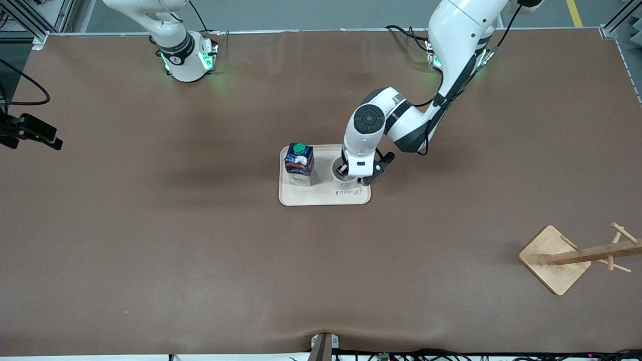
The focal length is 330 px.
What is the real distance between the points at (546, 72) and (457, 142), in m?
0.493
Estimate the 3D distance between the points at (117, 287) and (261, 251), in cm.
45.3
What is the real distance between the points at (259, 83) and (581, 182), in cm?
118.9
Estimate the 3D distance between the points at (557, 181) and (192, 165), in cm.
125.4
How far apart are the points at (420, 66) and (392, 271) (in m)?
0.795
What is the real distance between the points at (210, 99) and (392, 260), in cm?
88.3
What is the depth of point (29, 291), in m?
1.021
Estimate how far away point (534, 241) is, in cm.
104.1
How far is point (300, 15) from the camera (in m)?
2.431
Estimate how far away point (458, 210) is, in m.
1.080
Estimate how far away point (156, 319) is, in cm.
98.8
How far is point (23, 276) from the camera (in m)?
1.035
